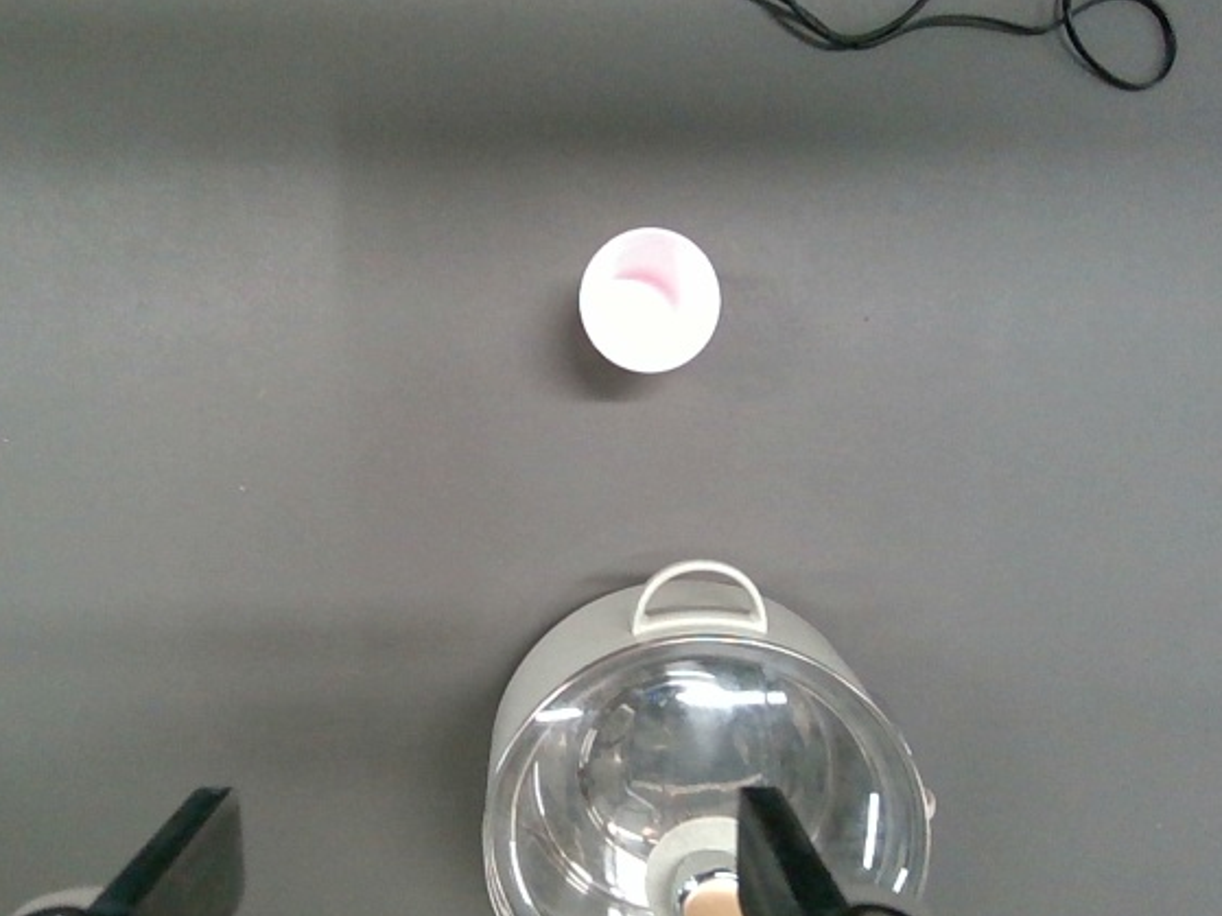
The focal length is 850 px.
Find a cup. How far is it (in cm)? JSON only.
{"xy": [650, 291], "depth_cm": 52.6}
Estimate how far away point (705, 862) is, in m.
0.41
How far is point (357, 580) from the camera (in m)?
0.58
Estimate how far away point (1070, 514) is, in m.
0.55
